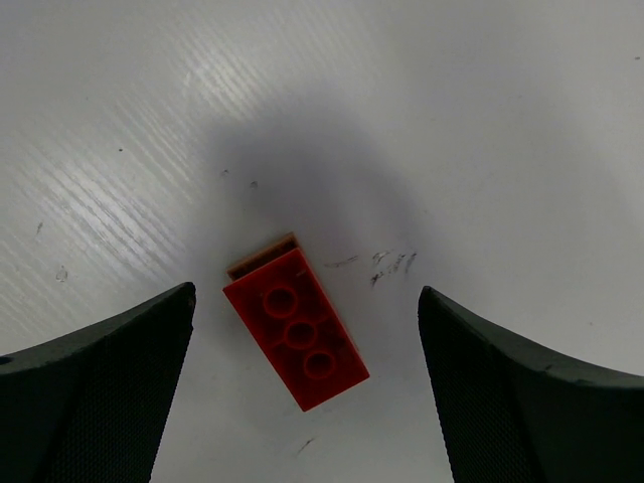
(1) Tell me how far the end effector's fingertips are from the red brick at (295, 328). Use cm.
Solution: 1.7 cm.
